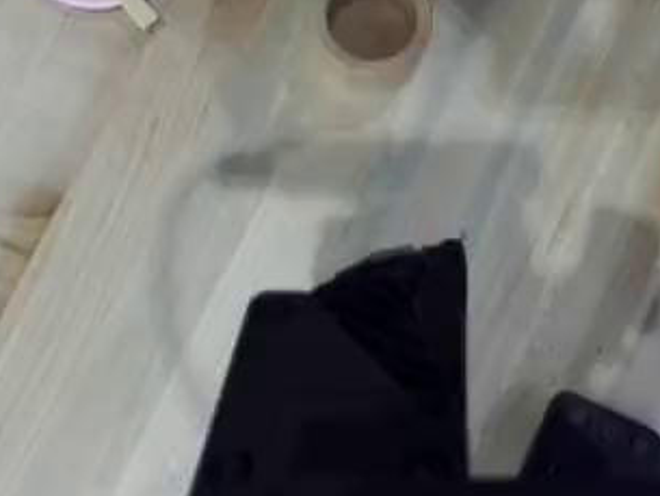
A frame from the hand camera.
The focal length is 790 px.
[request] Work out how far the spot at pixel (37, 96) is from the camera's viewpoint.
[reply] It's 442 millimeters away.
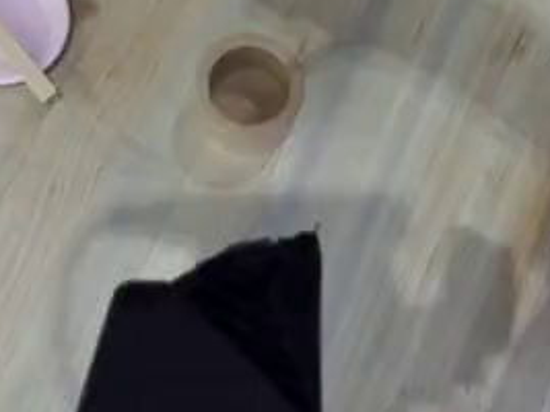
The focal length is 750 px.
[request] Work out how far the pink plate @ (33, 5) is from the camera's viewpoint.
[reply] It's 452 millimeters away.
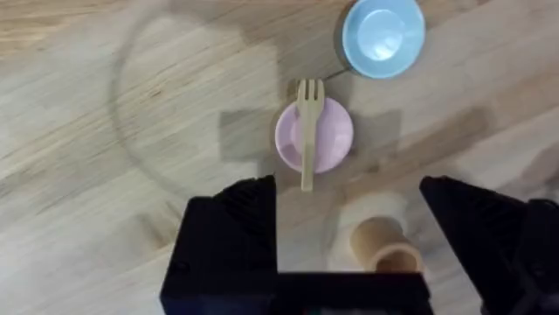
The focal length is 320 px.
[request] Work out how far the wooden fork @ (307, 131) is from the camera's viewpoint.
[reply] It's 312 millimeters away.
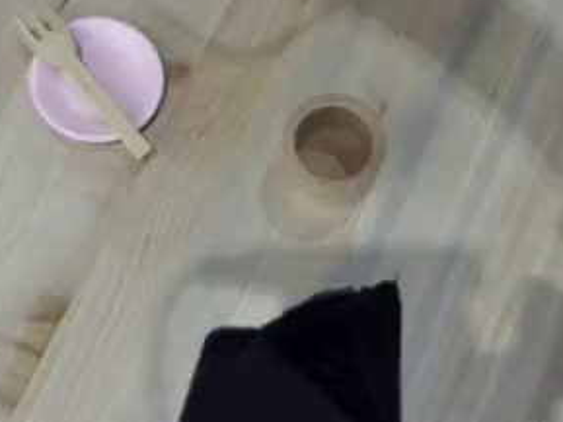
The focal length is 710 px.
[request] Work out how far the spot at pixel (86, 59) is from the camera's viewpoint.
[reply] It's 475 millimeters away.
